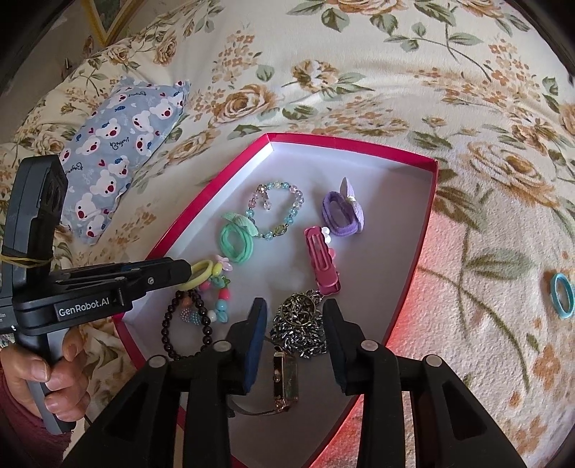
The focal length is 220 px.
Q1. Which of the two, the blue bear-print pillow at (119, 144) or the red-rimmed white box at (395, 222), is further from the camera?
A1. the blue bear-print pillow

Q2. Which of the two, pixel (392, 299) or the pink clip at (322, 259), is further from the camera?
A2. the pink clip at (322, 259)

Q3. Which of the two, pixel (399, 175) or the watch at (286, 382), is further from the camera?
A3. pixel (399, 175)

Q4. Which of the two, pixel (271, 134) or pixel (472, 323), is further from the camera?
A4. pixel (271, 134)

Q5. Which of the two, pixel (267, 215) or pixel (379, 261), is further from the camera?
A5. pixel (267, 215)

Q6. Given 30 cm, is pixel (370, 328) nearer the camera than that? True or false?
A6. true

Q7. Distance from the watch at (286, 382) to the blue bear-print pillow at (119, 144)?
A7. 62.9 cm

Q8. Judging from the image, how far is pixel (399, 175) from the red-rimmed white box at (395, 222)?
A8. 6.3 cm

